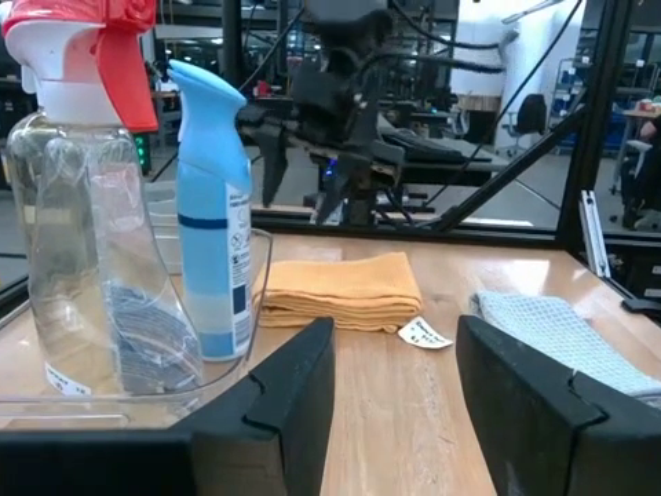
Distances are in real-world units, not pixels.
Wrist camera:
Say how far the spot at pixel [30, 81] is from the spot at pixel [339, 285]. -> About 34.3 cm.
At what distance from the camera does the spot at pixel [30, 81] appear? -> 20.5 cm, roughly.
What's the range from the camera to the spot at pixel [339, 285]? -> 49.4 cm or so.
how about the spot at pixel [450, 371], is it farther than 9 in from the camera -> Yes.
